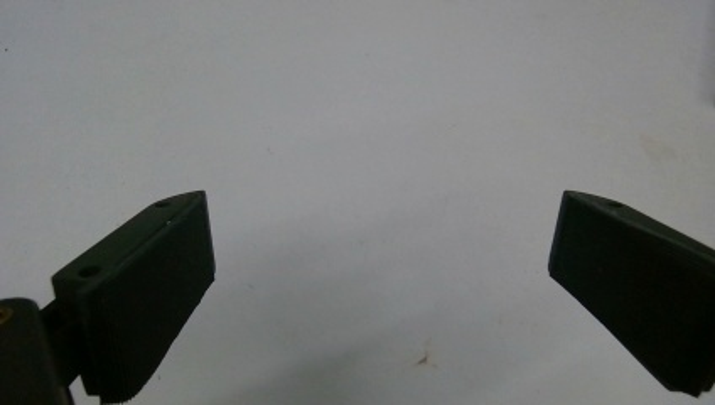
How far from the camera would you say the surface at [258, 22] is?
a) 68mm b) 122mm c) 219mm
c
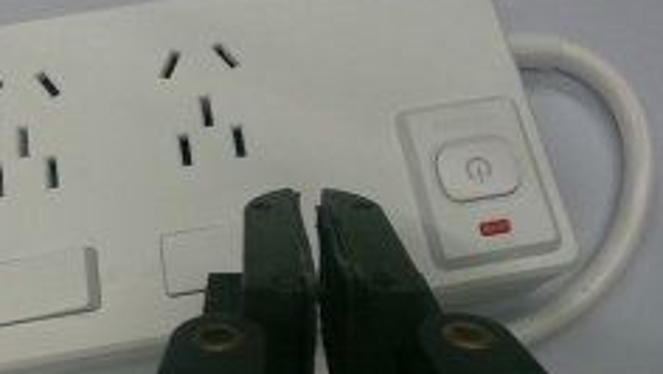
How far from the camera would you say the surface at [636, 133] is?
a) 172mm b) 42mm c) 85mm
a
